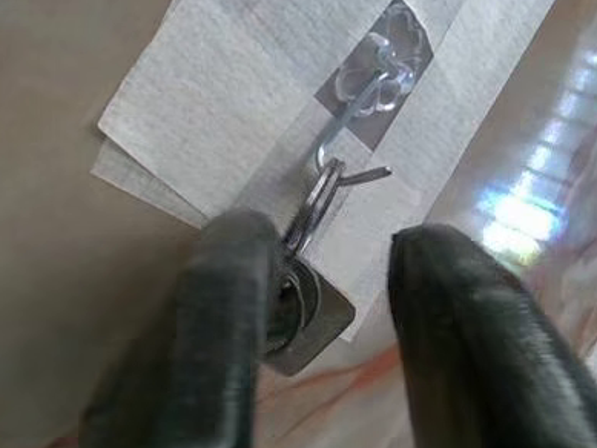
**Question:** Find the distance between the small hook at x=364, y=102 and the camera.
(A) 0.13 m (B) 0.06 m
**Answer:** A

**Question:** Tell me which of the spot at x=507, y=278 and the spot at x=585, y=327 is more distant from the lens.
(A) the spot at x=507, y=278 (B) the spot at x=585, y=327
**Answer:** B

**Question:** Estimate depth: the spot at x=148, y=103.
(A) 0.03 m (B) 0.06 m (C) 0.10 m (D) 0.02 m
**Answer:** C

**Question:** Is the spot at x=220, y=89 at a shallower depth than the spot at x=330, y=408?
(A) No (B) Yes
**Answer:** B

**Question:** Which is closer: the spot at x=29, y=42, the spot at x=346, y=372?
(A) the spot at x=29, y=42 (B) the spot at x=346, y=372
**Answer:** A

**Question:** Estimate how far the spot at x=29, y=42 lies from the spot at x=585, y=327 in the physical scene.
(A) 0.47 m (B) 0.30 m (C) 0.19 m
**Answer:** B

